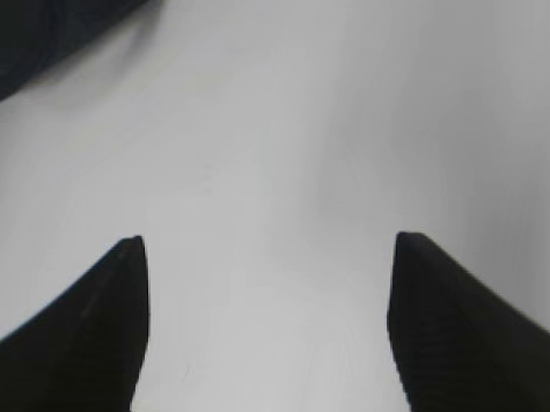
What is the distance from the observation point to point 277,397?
0.36m

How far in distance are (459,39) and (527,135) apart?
7.7cm

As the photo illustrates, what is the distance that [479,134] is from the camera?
36.4cm

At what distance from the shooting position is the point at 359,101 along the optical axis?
37.8 centimetres

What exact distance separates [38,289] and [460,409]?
0.35 m

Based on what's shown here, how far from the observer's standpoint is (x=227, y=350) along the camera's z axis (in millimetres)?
368

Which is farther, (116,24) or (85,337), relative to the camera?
(116,24)

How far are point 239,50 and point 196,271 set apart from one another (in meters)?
0.15

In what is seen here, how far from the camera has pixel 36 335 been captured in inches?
3.27

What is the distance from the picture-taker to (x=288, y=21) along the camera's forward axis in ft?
1.28

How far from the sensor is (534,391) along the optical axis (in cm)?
6.9

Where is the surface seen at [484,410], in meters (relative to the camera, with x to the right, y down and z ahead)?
(0.027, 0.027, 0.078)

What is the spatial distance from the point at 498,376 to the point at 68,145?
0.38 meters

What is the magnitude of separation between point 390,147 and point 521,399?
1.026 ft

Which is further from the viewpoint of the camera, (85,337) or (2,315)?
(2,315)

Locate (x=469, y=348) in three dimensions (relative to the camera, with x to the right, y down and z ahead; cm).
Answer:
(2.7, 2.0, 8.2)

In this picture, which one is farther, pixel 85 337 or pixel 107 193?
pixel 107 193

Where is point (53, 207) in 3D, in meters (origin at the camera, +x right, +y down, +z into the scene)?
(-0.153, 0.001, 0.395)

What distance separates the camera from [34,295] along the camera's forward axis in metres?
0.39

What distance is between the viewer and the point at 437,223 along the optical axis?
0.36 meters

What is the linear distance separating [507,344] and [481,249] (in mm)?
290
